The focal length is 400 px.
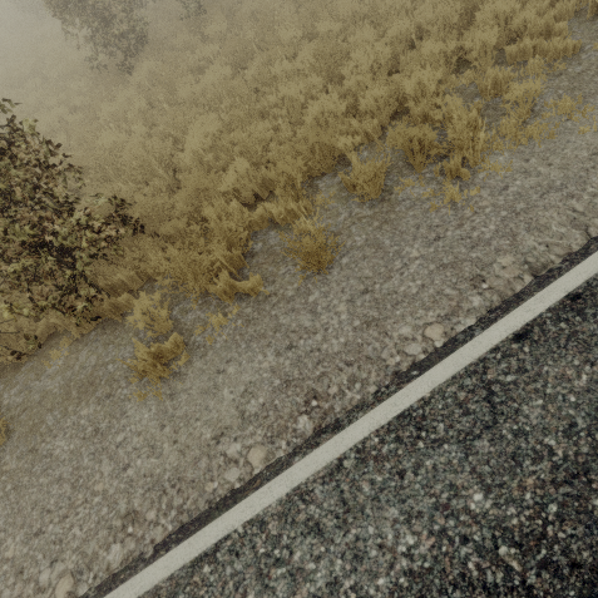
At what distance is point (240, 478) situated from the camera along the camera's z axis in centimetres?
350

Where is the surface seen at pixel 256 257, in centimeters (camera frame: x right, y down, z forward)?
(-53, -52, 525)

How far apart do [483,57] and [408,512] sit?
6.30 metres

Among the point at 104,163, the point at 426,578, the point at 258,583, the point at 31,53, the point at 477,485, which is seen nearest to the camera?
the point at 426,578

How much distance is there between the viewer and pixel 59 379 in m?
5.23

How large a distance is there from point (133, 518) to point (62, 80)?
14.6 m

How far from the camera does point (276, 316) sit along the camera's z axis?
4.52 metres

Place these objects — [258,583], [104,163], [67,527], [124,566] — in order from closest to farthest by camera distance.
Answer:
[258,583]
[124,566]
[67,527]
[104,163]

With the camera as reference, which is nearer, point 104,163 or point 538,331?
point 538,331

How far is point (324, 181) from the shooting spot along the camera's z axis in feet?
18.9

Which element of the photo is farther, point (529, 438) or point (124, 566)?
point (124, 566)

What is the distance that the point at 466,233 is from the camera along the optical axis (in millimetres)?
4229

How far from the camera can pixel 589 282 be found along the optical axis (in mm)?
3236

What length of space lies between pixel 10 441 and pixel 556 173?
6912mm

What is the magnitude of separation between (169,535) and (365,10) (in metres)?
9.28

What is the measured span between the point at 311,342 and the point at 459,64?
5.55 meters

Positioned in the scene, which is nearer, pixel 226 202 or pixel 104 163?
pixel 226 202

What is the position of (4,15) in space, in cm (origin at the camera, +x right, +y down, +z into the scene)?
(-1701, -1640, 2551)

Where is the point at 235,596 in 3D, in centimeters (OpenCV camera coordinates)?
(-45, 214, 283)

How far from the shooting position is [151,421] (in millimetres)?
4291

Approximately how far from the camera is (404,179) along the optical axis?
5.11 metres

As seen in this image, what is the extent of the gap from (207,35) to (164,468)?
38.0 feet

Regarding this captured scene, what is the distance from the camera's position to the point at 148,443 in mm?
4140
